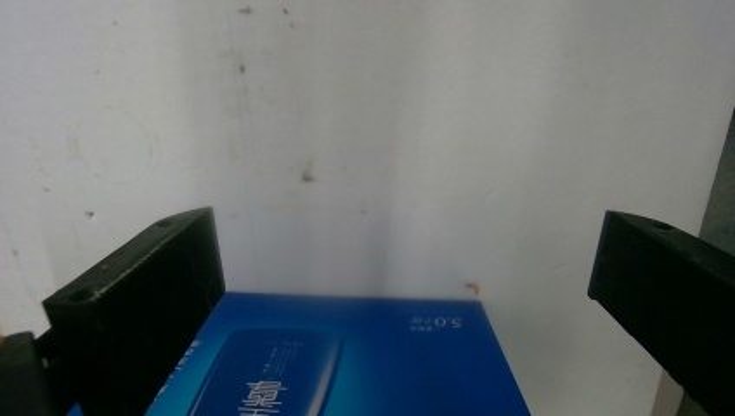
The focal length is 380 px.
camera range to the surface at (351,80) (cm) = 22.5
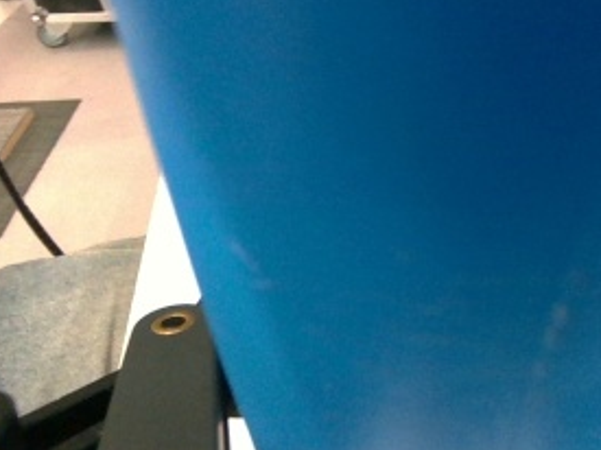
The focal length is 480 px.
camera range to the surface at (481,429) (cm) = 6.3
